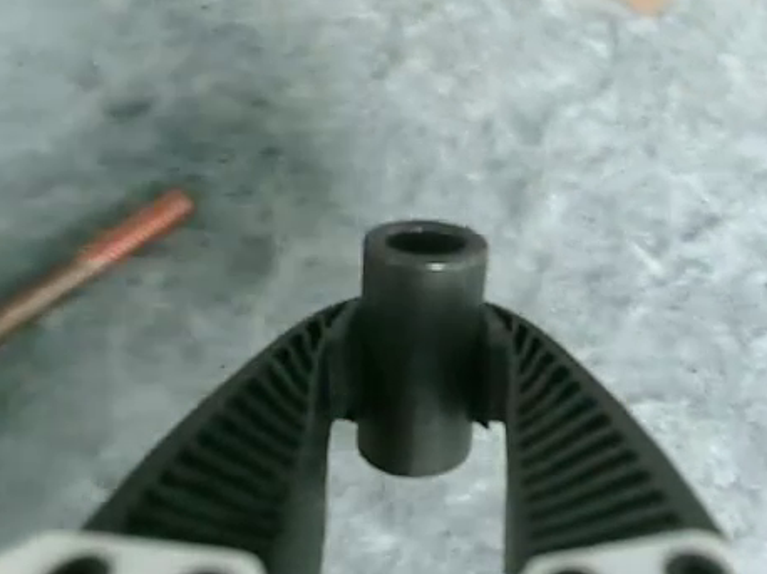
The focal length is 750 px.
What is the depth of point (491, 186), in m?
0.22
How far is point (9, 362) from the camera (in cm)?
18.8
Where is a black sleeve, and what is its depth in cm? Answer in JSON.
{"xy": [422, 333], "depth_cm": 11.1}
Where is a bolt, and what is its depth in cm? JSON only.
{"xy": [46, 288], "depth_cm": 19.0}
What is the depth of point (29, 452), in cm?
18.3
